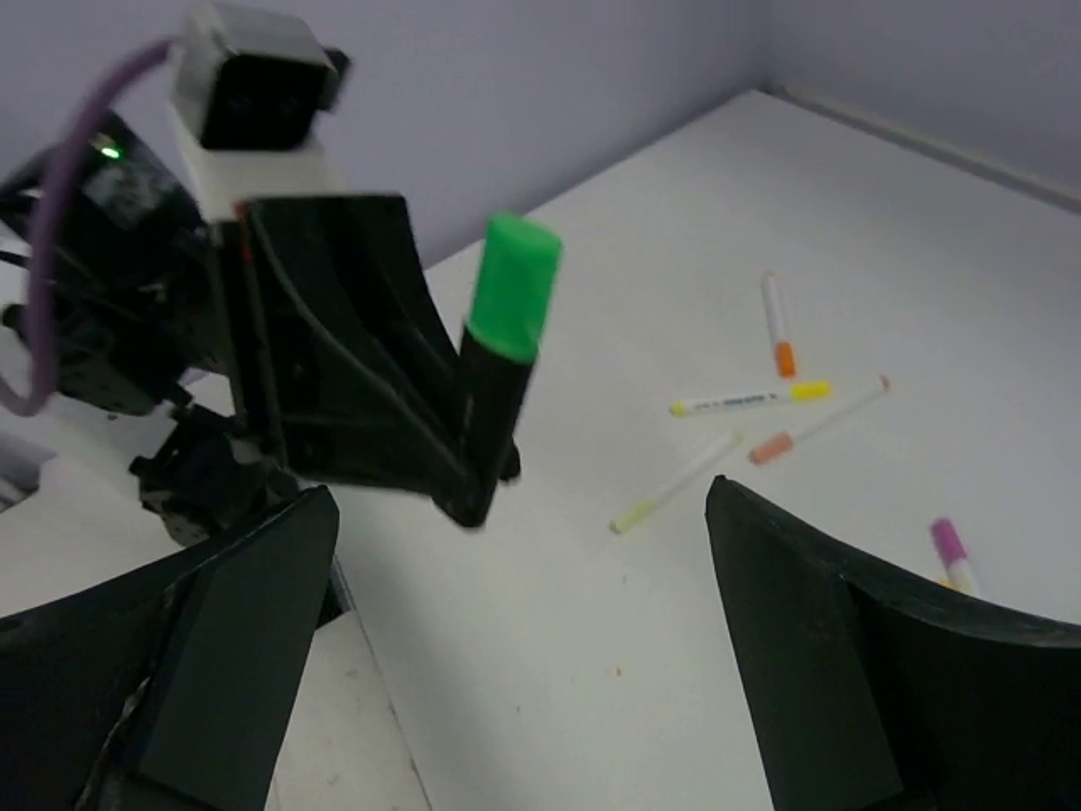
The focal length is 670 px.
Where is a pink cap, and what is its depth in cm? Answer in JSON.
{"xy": [948, 541], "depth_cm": 41.5}
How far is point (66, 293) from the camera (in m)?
0.290
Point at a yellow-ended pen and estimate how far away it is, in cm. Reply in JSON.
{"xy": [798, 392], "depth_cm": 52.2}
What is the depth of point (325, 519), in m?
0.142
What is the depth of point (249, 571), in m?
0.105
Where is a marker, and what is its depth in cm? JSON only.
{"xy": [647, 506], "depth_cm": 49.1}
